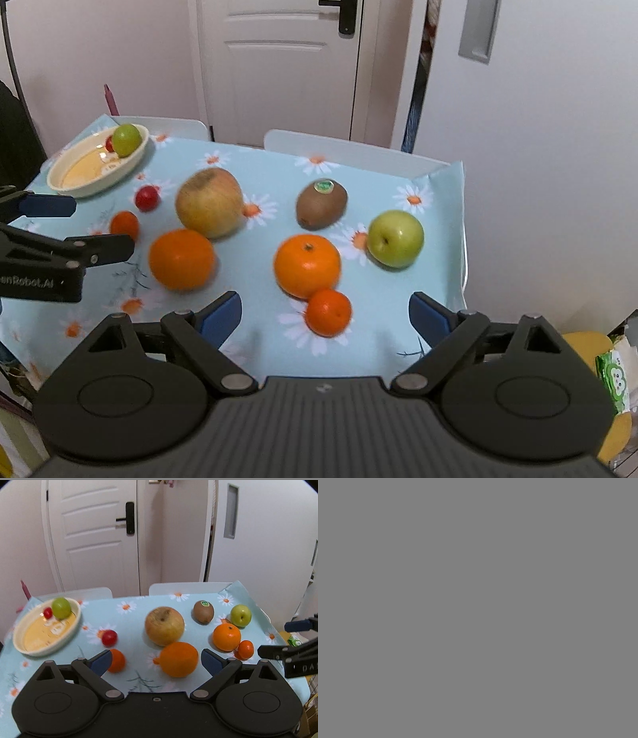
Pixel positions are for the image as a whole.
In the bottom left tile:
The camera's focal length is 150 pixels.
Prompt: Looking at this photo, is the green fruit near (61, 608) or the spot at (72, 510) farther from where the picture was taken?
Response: spot at (72, 510)

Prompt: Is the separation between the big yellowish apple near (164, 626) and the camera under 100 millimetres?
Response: No.

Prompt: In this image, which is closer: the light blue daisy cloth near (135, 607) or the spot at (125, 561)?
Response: light blue daisy cloth near (135, 607)

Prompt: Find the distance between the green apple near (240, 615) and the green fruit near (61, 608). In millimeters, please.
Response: 417

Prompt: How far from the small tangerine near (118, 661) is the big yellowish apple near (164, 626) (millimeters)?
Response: 92

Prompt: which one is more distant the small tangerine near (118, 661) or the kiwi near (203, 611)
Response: kiwi

